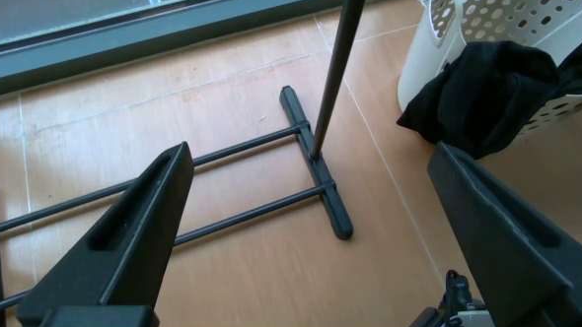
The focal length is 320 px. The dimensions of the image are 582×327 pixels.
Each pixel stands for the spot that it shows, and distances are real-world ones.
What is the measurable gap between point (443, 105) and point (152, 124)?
25.01 inches

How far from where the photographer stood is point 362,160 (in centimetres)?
78.4

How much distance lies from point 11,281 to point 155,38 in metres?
0.628

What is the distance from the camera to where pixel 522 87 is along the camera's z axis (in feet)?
1.591

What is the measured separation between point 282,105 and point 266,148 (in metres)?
0.116

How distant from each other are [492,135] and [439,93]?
11.1 centimetres

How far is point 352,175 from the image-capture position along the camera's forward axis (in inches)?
30.31

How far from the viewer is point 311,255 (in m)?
0.699

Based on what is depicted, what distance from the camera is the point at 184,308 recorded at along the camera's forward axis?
2.146 ft

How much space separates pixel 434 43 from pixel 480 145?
0.195 metres

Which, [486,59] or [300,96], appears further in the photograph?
[300,96]

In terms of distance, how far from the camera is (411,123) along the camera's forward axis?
65.7 cm

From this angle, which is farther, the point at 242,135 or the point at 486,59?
the point at 242,135

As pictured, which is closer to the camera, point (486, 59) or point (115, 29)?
point (486, 59)

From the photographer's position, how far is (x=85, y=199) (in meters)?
0.680

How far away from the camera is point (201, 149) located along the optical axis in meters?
0.762

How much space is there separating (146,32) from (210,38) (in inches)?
6.35

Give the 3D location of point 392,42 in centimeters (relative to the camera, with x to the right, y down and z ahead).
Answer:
(28.4, -34.2, 91.2)

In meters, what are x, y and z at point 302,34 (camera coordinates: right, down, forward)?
(0.030, -0.354, 0.886)

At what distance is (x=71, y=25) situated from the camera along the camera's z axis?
0.824 m

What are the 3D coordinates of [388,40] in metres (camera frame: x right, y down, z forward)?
(0.273, -0.348, 0.915)
